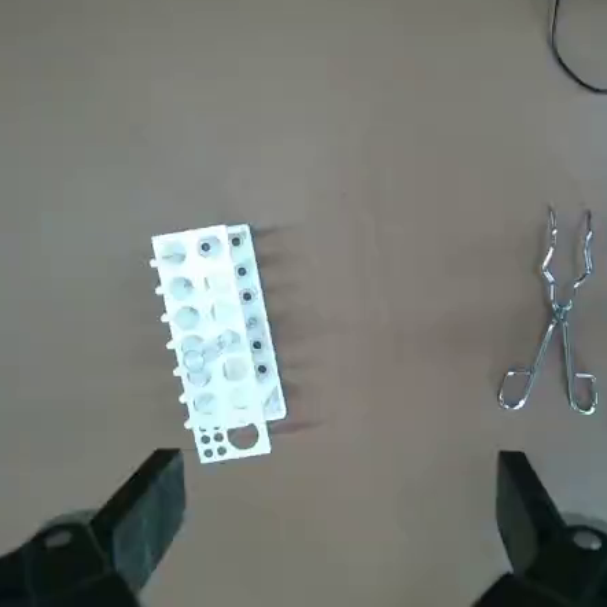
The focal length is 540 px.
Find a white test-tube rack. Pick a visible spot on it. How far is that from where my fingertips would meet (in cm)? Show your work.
Where the fingertips would meet: pixel (344, 457), depth ≈ 15.6 cm
White test-tube rack: pixel (219, 342), depth ≈ 49.7 cm
Ahead = object depth - fingertip depth = 49.7 - 15.6 = 34.1 cm
Right of the fingertips ≈ -13.5 cm
Down from the fingertips ≈ 0.3 cm
Total distance = sqrt(ahead^2 + right^2 + down^2) = sqrt(34.1^2 + (-13.5)^2 + 0.3^2) = 36.7 cm
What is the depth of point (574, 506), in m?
0.618
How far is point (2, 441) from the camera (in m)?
0.610
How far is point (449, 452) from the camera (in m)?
0.610
